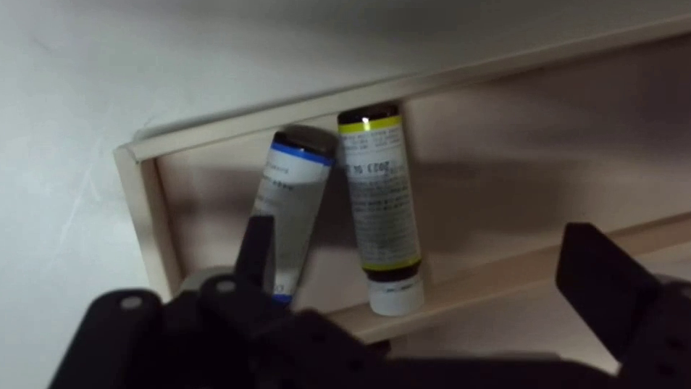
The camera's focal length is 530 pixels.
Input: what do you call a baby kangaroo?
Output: a joey
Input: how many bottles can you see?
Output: there are two bottles.
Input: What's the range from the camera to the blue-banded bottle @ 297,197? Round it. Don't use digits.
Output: Nineteen centimetres.
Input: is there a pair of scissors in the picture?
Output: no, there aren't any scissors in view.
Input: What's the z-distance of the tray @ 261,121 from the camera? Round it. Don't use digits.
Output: Nineteen centimetres.
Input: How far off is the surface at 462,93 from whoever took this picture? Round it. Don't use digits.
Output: Twenty-one centimetres.
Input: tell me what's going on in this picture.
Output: a couple of small labelled bottles are lying next to each other in a shallow, light wooden tray, one with blue bands and the other with yellow bands. the tray is on a pale surface, and the black fingers of a gripper show at the bottom and right. the lighting is dim and the image is a bit blurry.
